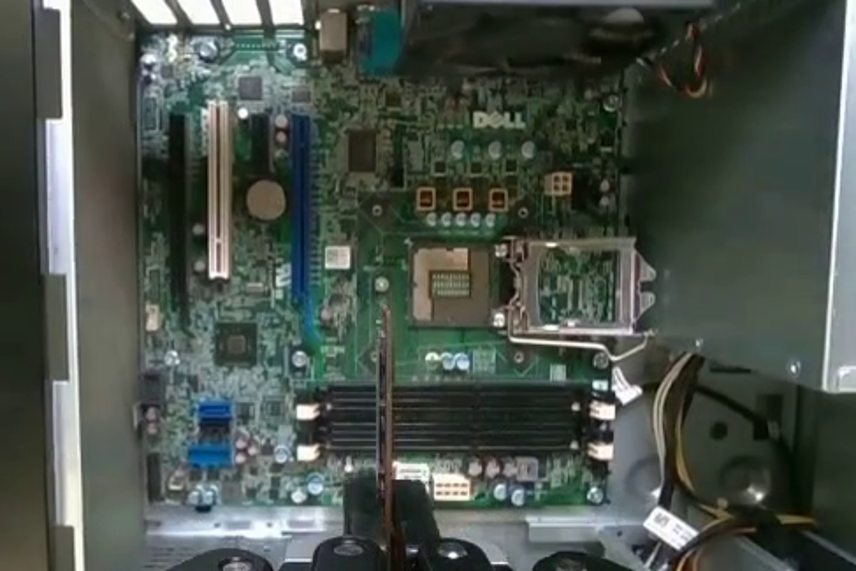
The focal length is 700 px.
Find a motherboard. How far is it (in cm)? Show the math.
Position in the image: (324, 190)
Edge pixels: (142, 260), (634, 257)
Span in the image = sqrt((634 - 142)**2 + (260 - 257)**2) = 492 px
True span ~ 24.3 cm
Distance from the camera = focal length * true span / span in the image = 700 * 24.3 / 492 = 34.6 cm
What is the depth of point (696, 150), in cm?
29.6
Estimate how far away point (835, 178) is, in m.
0.213
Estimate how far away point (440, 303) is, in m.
0.356
